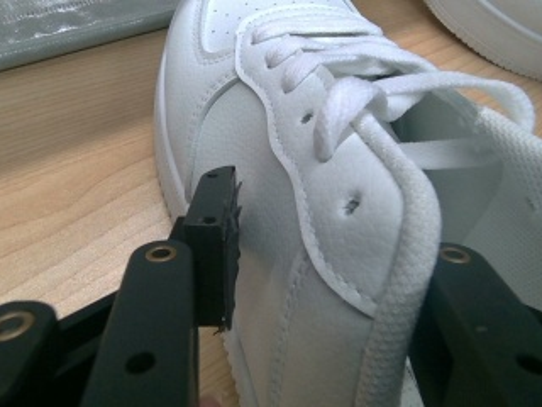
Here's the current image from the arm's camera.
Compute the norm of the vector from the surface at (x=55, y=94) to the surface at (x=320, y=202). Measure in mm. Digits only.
160

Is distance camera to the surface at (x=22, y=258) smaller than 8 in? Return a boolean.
True

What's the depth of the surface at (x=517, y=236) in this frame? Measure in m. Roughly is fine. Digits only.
0.10

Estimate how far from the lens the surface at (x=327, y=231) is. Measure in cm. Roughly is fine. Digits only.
7

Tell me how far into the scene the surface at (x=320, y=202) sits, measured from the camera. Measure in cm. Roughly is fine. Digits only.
7

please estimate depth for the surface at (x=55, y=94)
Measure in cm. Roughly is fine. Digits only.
17

